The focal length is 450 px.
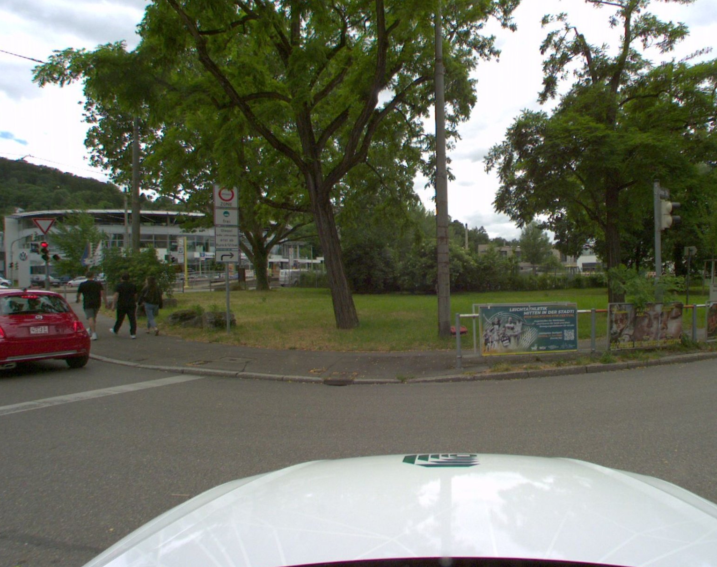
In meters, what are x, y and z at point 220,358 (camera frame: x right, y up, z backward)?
(-2.78, -1.54, -10.11)

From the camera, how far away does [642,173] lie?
44.6 ft

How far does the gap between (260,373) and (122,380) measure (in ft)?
7.41

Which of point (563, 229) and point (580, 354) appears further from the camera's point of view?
point (563, 229)

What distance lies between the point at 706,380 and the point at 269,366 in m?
7.61

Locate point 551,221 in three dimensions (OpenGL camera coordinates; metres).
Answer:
(13.54, 4.25, -29.84)

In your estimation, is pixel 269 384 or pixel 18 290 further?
pixel 18 290

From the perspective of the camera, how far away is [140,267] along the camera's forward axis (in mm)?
23163

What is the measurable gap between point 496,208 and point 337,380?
9.54m

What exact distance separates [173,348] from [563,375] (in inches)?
346

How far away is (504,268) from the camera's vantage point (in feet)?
109

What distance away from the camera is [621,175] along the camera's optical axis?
12394mm

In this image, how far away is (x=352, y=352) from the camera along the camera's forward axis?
10.2 metres

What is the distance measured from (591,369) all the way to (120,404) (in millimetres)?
7366

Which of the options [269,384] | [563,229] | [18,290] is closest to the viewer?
[269,384]

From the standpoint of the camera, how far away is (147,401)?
697cm

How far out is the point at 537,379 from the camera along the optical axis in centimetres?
735

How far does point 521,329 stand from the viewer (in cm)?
801

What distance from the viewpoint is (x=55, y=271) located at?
268ft

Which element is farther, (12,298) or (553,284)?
(553,284)

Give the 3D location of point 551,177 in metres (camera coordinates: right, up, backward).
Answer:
(6.01, 3.23, -13.25)

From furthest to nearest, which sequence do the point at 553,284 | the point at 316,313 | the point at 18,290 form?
the point at 553,284 > the point at 316,313 > the point at 18,290

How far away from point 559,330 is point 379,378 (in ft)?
11.2
